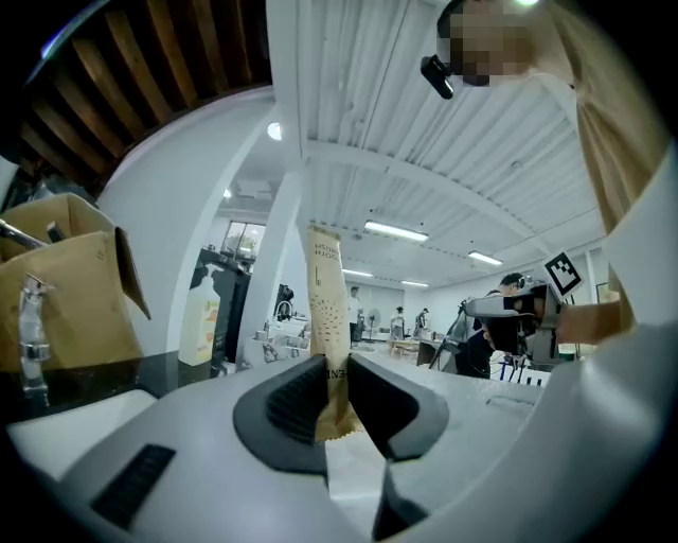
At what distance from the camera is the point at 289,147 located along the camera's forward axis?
4.795 feet

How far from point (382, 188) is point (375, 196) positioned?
229 millimetres

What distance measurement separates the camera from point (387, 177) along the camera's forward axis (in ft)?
6.661

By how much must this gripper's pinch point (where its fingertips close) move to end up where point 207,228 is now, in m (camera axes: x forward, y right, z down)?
(0.610, -0.734, -0.302)

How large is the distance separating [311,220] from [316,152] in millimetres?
1909

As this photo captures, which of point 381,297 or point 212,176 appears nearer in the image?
point 212,176

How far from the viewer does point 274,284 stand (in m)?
1.496

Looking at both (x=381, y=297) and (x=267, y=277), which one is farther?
(x=381, y=297)

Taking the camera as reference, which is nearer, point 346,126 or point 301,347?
point 301,347

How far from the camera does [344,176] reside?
7.031 feet

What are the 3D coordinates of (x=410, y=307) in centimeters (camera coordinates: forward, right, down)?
(615.4, 289.6, 135.7)

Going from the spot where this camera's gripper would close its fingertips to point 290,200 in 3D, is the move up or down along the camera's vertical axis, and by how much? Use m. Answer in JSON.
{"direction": "up", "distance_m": 0.883}

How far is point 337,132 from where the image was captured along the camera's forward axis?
1476 millimetres

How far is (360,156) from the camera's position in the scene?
1.649 m

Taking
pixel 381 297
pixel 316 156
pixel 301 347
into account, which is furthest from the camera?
pixel 381 297

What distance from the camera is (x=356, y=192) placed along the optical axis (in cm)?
243.3

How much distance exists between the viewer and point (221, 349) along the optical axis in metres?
1.045

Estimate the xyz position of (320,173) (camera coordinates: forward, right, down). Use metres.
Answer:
(2.137, -0.278, -1.482)

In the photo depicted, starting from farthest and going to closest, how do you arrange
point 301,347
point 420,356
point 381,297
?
1. point 381,297
2. point 420,356
3. point 301,347

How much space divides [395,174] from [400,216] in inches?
49.26

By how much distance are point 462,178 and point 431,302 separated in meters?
5.225

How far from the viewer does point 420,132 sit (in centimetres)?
128.2

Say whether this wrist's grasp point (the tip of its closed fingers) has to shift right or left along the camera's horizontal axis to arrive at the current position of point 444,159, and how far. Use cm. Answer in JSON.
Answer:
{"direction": "right", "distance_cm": 128.5}

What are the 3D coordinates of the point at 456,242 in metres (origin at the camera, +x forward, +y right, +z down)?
(3.271, 2.753, -0.742)

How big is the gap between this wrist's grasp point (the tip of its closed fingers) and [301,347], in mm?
1278

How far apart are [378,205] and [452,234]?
1.859 metres

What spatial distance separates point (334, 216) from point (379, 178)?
135.9 centimetres
